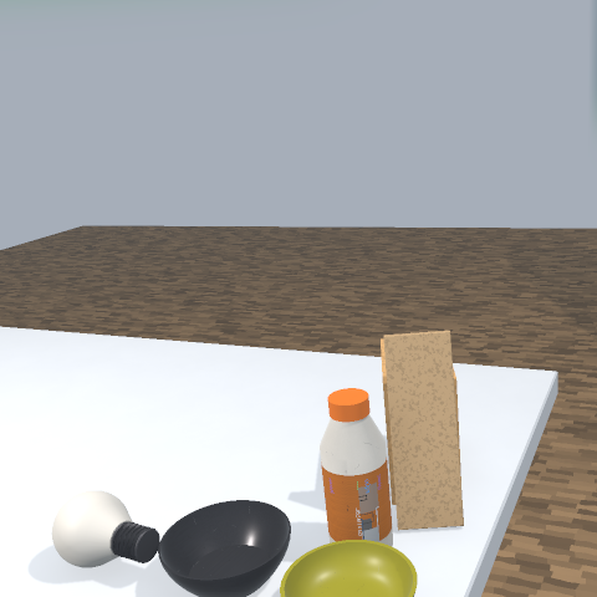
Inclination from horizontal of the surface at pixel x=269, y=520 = 66°
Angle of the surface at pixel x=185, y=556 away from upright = 36°
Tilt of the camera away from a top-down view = 74°
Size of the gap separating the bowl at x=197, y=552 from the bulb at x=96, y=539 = 7 mm
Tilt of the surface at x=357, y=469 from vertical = 0°
